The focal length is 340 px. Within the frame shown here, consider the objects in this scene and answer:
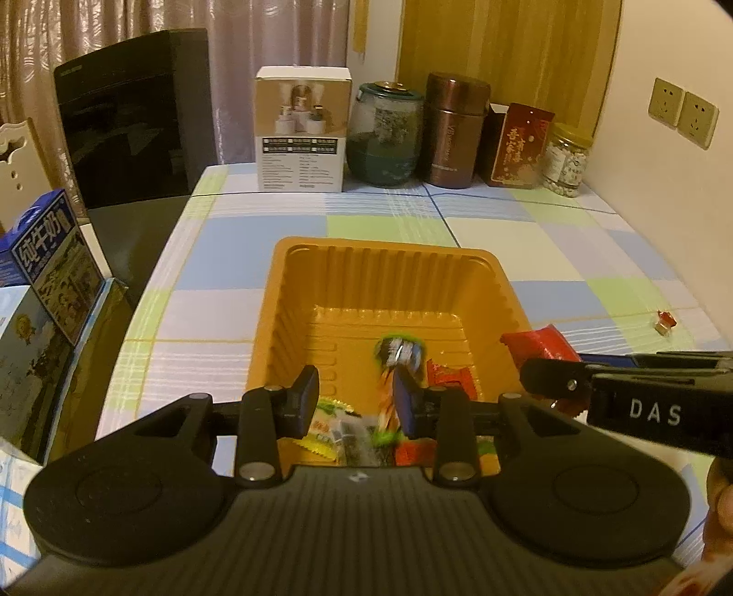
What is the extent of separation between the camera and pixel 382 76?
59.1 cm

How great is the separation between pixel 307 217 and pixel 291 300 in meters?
0.21

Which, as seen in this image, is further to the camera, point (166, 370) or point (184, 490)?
point (166, 370)

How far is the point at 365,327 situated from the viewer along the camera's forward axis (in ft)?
1.06

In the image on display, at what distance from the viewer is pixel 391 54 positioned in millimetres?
517

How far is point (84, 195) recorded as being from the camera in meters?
0.61

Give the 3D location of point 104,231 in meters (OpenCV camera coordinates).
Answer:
(-0.632, -0.148, 0.683)

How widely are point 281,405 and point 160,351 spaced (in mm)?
240

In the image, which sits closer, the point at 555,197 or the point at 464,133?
the point at 464,133

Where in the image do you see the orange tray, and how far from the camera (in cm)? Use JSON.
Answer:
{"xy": [385, 257], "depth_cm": 31.3}

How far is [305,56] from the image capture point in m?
1.10

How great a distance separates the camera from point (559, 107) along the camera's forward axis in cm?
56.4

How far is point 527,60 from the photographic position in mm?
493

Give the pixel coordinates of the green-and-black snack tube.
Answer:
[396, 355]

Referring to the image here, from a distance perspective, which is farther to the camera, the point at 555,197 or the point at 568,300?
the point at 555,197

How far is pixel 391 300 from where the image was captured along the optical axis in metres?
0.34

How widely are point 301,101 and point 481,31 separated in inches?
14.51

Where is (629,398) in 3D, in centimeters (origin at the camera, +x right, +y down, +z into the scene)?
(9.1, 3.6, 8.3)

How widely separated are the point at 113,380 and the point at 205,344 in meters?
0.10
